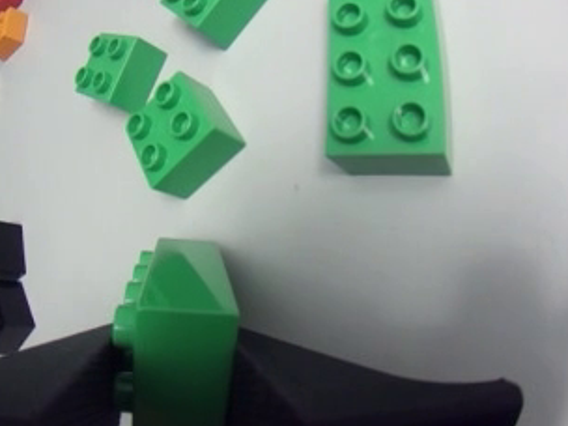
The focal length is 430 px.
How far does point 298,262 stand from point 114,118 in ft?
0.378

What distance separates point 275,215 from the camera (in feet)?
0.442

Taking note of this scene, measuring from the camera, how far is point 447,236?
0.108m

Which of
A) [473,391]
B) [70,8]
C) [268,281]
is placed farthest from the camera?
[70,8]

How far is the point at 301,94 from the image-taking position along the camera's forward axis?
13.7 cm

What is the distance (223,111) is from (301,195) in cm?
4.4

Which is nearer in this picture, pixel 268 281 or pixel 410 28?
pixel 410 28

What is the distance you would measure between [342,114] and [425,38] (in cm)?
3.0

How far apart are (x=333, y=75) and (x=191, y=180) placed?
0.208 ft

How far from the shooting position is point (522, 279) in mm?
97

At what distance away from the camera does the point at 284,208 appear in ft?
0.438

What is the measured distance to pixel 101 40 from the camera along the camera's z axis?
0.164 metres

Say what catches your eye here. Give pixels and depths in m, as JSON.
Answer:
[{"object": "held green brick", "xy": [184, 301], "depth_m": 0.083}]

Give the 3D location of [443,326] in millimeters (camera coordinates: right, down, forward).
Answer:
(44, 29, 105)

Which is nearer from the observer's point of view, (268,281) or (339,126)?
(339,126)

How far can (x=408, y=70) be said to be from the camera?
9.7 cm

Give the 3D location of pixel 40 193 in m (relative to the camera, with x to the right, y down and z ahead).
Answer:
(-0.133, -0.011, 0.207)

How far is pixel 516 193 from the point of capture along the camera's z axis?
10.1 centimetres
